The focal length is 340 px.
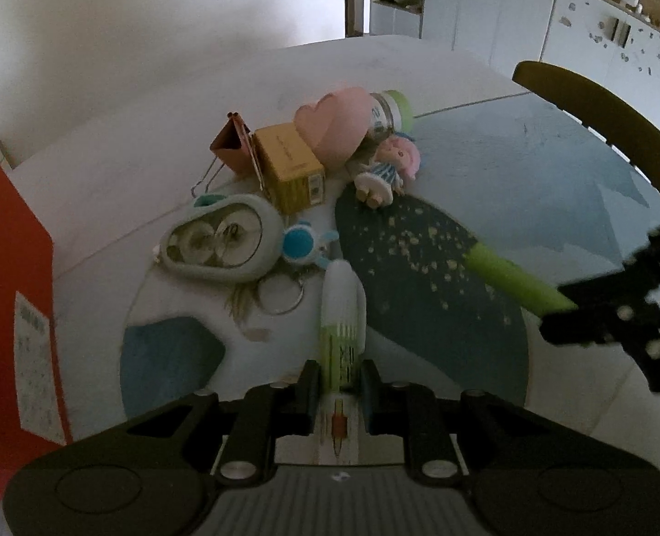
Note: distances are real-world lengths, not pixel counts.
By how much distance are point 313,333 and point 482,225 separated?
14.1cm

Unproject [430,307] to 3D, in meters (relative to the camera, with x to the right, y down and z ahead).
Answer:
(0.057, 0.022, 0.190)

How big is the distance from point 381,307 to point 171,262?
12.9 cm

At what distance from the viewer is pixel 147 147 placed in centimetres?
30.6

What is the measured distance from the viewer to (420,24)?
2.01 m

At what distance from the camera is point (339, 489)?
0.05m

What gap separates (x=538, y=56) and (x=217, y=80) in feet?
6.34

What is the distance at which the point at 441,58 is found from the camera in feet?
1.42

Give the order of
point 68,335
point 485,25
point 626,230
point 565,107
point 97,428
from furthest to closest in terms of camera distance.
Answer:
1. point 485,25
2. point 565,107
3. point 626,230
4. point 68,335
5. point 97,428

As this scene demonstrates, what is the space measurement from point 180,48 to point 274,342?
108.5 centimetres

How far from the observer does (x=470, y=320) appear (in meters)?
0.18

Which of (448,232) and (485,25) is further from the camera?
(485,25)

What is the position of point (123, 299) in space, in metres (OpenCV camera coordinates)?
(-0.138, 0.019, 0.199)

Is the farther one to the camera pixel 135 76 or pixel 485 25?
pixel 485 25

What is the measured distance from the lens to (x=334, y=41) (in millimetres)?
472

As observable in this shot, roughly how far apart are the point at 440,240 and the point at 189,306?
0.17m

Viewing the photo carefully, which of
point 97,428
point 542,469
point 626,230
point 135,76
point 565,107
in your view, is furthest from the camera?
point 135,76

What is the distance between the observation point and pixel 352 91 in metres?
0.22

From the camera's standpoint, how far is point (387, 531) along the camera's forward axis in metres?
0.04

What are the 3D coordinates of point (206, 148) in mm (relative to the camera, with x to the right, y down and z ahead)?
(-114, -112, 292)

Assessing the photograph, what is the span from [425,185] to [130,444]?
0.809 ft

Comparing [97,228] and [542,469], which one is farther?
[97,228]

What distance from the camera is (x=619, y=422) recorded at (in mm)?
136
